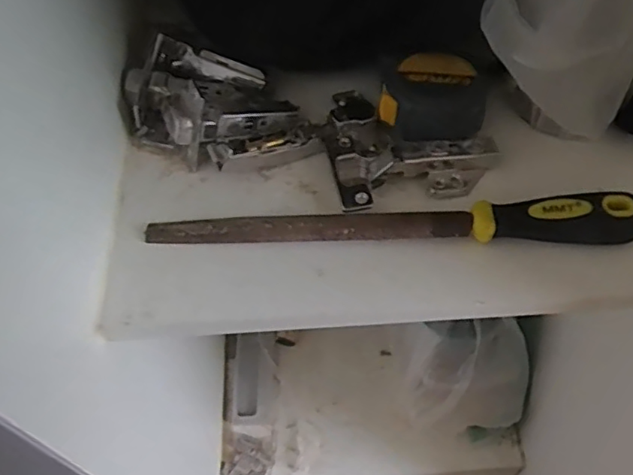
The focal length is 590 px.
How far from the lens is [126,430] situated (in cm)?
66.0

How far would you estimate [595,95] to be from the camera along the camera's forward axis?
34.7cm

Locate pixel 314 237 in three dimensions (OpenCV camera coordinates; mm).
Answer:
(-1, 0, 360)

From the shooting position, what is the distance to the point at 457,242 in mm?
353

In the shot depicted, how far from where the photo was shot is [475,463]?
2.333 feet

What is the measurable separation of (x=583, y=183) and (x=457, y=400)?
316 mm

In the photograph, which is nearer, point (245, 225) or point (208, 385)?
point (245, 225)

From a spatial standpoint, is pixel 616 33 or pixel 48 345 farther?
pixel 48 345

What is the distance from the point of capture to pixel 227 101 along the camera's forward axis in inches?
16.06

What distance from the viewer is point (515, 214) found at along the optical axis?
0.355 meters

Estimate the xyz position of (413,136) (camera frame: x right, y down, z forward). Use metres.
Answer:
(0.067, -0.070, 0.402)

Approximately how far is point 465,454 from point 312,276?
1.540 feet

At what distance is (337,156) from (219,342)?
1.489 feet

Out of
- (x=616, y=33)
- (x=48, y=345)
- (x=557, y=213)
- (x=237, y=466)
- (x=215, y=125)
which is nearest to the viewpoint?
(x=616, y=33)

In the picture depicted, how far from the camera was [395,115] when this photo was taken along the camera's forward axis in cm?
40.3

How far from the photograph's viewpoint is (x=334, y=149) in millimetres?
389

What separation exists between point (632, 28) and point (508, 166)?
11.9cm

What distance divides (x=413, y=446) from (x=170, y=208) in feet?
1.596

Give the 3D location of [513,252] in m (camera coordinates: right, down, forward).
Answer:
(0.121, 0.009, 0.352)

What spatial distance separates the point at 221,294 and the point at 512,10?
0.230 meters

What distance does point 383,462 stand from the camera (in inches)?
28.26

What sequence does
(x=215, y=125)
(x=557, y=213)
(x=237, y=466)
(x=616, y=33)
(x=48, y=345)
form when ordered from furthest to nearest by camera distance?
1. (x=237, y=466)
2. (x=48, y=345)
3. (x=215, y=125)
4. (x=557, y=213)
5. (x=616, y=33)

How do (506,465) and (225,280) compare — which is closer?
(225,280)
